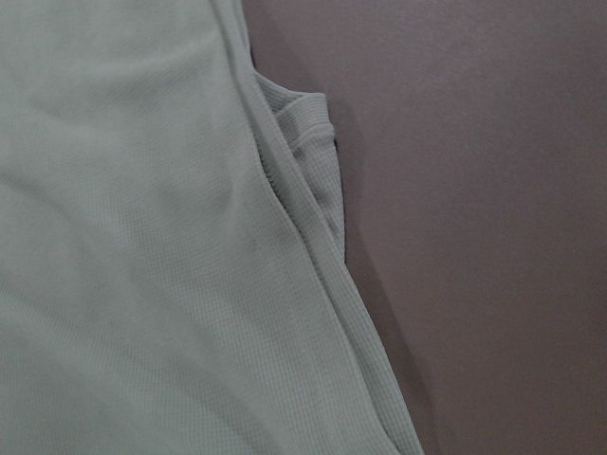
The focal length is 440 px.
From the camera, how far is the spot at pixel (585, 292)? 17.9 centimetres
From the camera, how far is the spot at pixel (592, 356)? 17.4 centimetres
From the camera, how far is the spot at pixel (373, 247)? 21.1 centimetres
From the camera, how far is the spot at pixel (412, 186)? 21.0 centimetres
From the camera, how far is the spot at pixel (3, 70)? 31.2 centimetres
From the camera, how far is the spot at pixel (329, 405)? 19.6 centimetres
